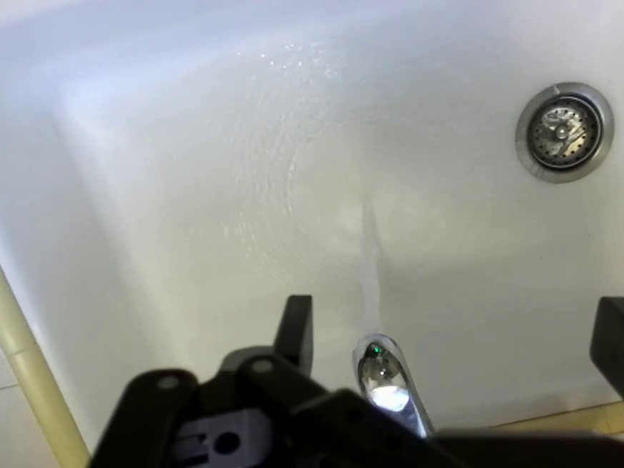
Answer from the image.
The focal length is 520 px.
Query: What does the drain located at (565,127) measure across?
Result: 11.0 cm.
